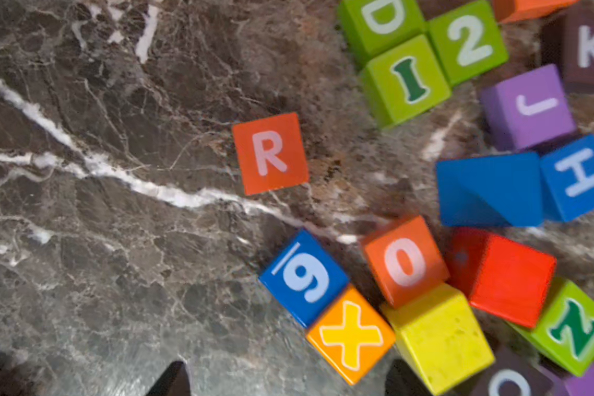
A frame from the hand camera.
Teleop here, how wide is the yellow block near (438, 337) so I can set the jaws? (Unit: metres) 0.033 metres
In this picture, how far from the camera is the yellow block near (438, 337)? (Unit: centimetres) 14.0 centimetres
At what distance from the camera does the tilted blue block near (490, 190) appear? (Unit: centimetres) 15.5 centimetres
